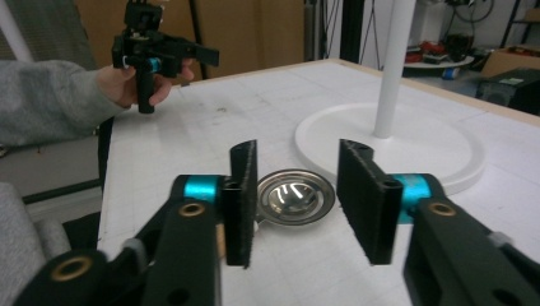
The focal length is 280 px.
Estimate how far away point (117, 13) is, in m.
1.62
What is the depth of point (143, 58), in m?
0.32
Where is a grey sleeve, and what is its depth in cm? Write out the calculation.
Pixel: (55, 105)
Edges: (61, 61), (61, 139)
Size in pixels = 139 - 61 = 78 px
Physical size: about 11.1 cm
Depth = focal length * physical size / size in pixels = 280 * 11.1 / 78 = 39.8 cm
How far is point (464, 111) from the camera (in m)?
0.40
